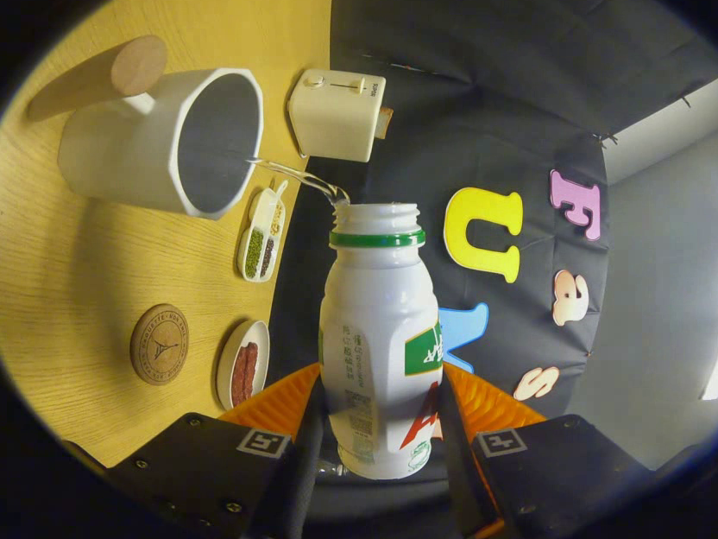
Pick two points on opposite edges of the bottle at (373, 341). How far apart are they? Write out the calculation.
Real size ≈ 4.8 cm
Edge pixels: (319, 341), (441, 341)
Size in pixels = 441 - 319 = 122 px
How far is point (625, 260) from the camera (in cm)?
110.5
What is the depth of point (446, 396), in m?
0.11
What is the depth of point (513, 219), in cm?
90.4
